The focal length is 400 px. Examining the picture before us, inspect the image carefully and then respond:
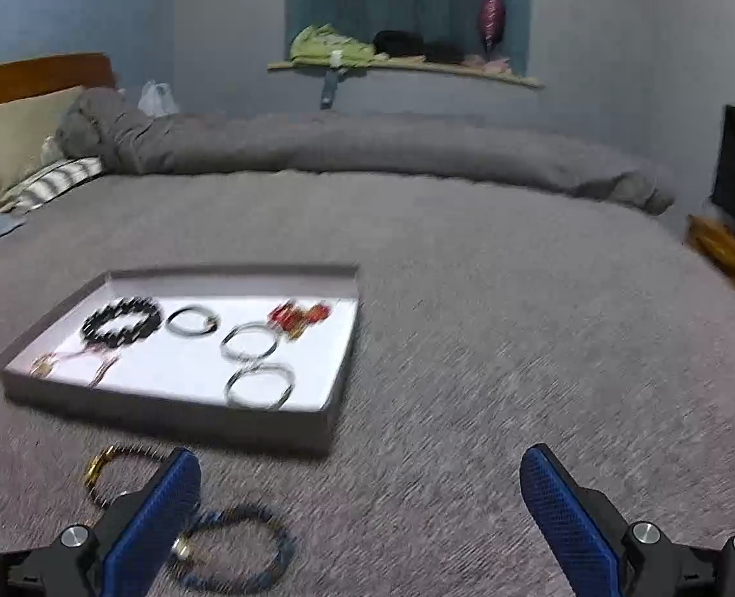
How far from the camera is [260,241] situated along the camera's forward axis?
1.684 feet

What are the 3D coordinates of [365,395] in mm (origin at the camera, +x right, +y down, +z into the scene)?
(-1, 63, 253)

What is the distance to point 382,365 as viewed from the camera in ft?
0.928

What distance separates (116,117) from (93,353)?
3.545 feet

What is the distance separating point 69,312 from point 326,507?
327 mm

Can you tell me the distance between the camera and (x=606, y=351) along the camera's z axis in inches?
11.59

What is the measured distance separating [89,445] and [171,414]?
7.1 centimetres

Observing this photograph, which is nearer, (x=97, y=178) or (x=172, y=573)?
(x=172, y=573)

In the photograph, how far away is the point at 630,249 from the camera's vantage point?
0.538 metres

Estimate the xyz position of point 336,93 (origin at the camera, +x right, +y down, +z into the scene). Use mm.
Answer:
(-175, -1207, 2130)

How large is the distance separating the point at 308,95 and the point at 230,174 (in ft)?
5.062

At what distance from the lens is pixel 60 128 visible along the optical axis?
0.955m

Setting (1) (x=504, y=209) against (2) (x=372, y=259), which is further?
(1) (x=504, y=209)

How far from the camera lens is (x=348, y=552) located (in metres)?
0.165

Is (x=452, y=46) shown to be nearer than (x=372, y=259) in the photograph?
No

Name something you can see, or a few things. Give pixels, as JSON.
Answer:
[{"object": "blue bracelet", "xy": [238, 552]}]

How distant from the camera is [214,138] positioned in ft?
3.013

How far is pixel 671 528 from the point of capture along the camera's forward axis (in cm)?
15.6
